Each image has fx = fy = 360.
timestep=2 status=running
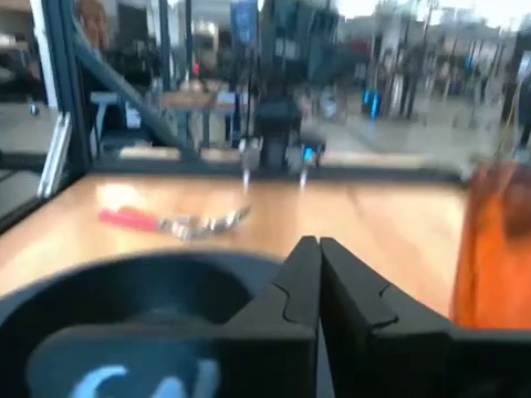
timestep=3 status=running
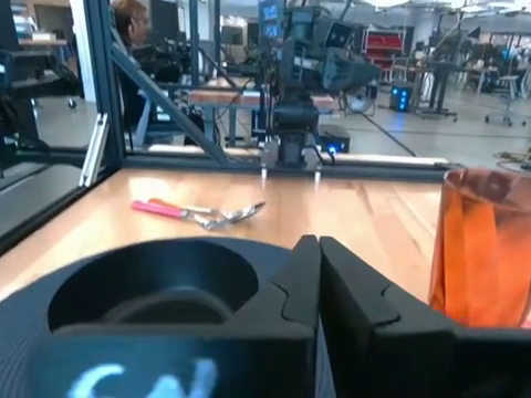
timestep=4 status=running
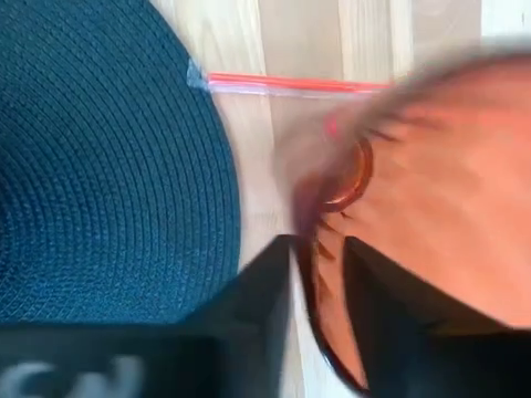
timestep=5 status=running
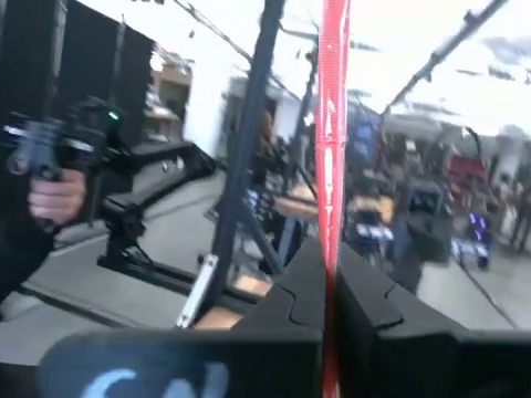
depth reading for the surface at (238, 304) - 794 mm
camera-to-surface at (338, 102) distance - 87 mm
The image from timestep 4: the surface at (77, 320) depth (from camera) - 220 mm
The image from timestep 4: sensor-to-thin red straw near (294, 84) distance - 213 mm
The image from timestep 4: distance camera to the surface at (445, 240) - 212 mm
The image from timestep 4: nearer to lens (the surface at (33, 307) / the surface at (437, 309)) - the surface at (437, 309)
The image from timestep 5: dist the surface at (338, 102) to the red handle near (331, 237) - 34 mm
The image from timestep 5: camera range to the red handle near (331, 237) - 92 mm
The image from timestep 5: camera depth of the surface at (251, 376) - 36 mm
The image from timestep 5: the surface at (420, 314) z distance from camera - 62 mm
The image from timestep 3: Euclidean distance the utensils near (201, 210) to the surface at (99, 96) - 314 mm
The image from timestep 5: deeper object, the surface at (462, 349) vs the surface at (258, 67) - the surface at (258, 67)
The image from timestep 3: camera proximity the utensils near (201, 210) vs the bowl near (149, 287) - the bowl
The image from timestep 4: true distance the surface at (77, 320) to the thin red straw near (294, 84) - 191 mm
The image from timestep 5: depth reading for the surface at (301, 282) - 74 mm
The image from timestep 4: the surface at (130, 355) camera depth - 36 mm
